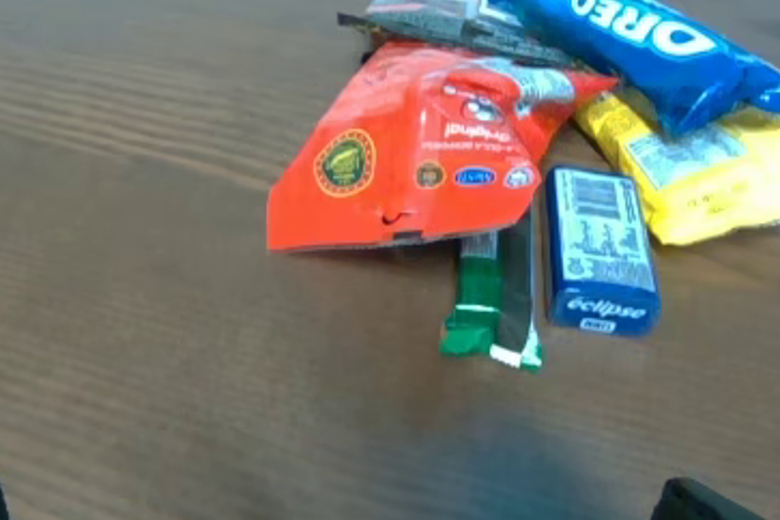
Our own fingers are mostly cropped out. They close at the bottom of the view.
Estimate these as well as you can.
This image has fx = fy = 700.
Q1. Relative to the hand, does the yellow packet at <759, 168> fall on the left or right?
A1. Right

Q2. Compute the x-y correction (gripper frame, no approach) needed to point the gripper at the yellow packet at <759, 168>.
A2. 18.7 cm right and 2.0 cm down

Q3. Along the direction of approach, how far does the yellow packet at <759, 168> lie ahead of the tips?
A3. 21.6 cm

